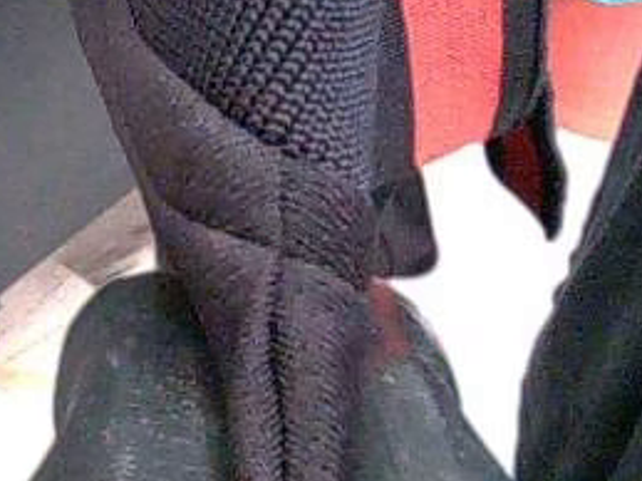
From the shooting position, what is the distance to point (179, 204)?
7.5 centimetres

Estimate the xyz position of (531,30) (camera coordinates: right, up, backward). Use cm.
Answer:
(2.9, 2.9, -14.5)

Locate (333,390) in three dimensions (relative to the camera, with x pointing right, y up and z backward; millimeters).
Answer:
(1, -10, -67)

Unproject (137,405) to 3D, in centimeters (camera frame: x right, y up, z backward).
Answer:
(-1.2, -1.1, -6.6)

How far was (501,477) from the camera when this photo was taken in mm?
68

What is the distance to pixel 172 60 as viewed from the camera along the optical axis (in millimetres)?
74

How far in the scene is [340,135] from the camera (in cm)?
7.3

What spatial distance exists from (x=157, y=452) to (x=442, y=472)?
18 millimetres

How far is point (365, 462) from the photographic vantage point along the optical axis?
2.57 inches

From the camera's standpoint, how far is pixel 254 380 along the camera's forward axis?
6.6 centimetres

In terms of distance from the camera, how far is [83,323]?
80mm

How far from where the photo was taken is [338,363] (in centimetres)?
6.8

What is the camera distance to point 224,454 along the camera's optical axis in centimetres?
6.5
